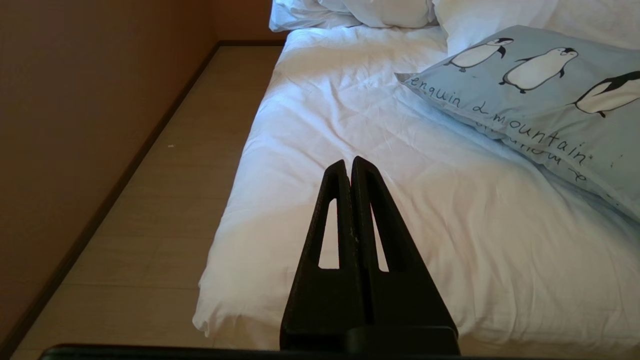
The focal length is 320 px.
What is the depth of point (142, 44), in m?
1.538
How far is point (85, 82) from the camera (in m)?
1.193
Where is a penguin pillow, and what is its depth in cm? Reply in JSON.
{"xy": [540, 95], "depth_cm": 51.8}
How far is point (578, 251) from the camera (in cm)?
44.2
